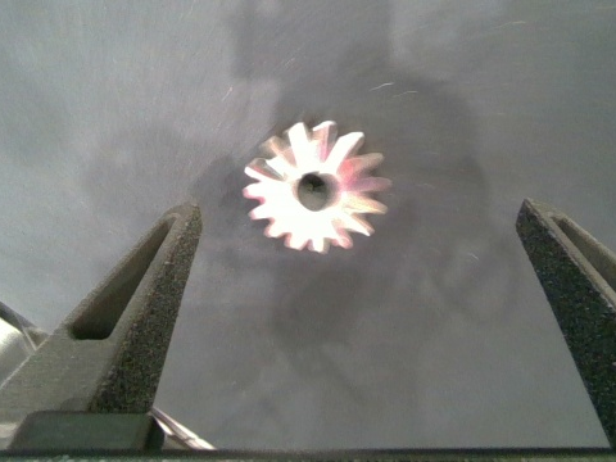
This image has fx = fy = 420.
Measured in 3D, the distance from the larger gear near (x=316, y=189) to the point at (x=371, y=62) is 5.3 centimetres.
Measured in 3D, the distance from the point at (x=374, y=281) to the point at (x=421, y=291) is 2.4 centimetres.
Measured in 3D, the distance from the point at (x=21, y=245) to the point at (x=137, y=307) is 15.6 centimetres.
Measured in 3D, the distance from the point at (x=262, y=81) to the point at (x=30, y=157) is 10.6 centimetres.
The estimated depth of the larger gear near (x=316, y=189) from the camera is 15.5 centimetres.
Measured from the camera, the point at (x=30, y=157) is 18.1 centimetres away.
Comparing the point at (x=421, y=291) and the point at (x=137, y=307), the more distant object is the point at (x=421, y=291).
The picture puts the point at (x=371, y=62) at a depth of 15.7 centimetres.
